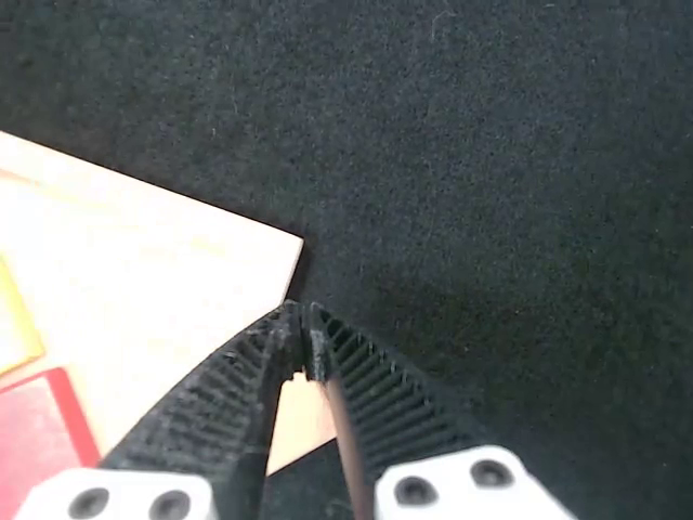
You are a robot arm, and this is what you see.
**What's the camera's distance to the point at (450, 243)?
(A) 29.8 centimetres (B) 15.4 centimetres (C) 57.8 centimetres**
(B)

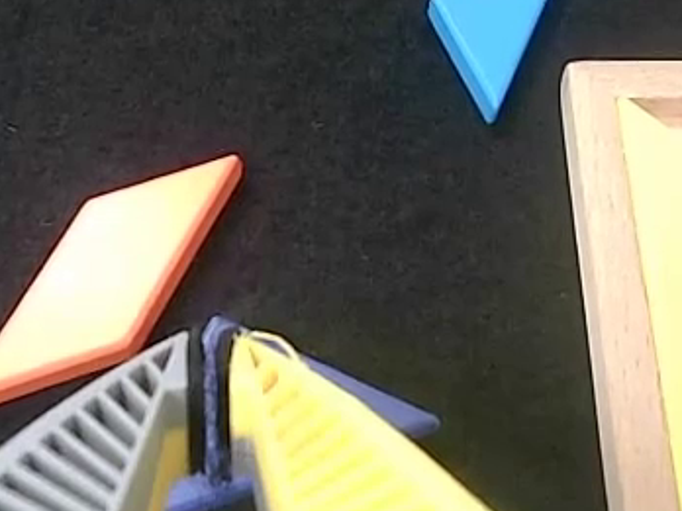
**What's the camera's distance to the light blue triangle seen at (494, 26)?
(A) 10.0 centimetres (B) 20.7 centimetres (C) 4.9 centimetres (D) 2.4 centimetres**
(B)

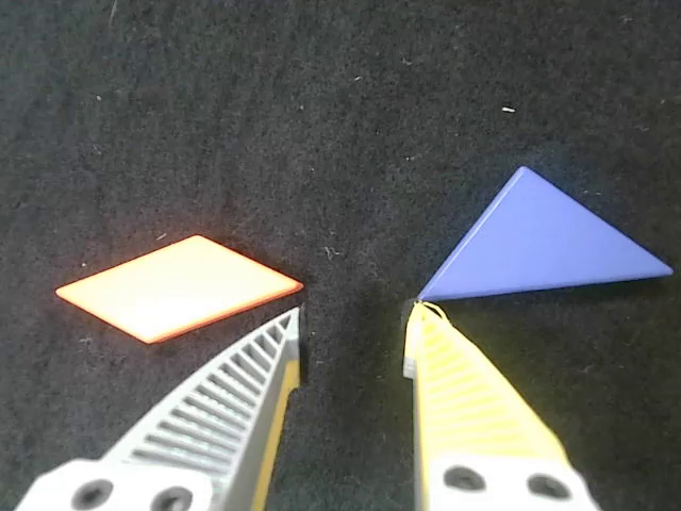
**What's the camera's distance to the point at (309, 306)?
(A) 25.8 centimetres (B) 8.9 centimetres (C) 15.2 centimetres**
(C)

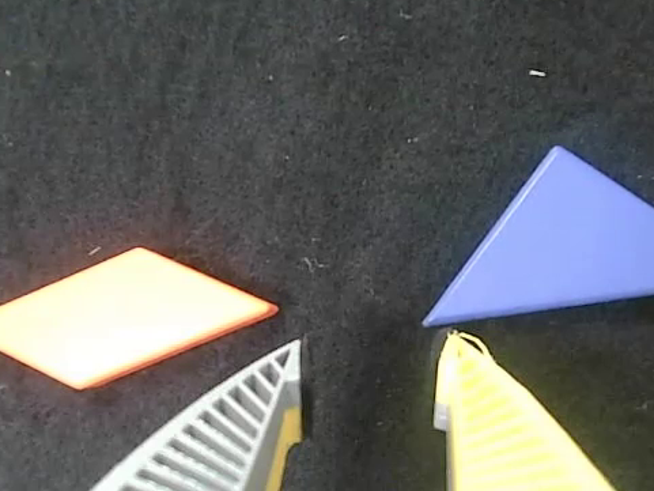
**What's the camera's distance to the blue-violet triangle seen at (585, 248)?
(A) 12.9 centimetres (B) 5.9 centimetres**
(A)

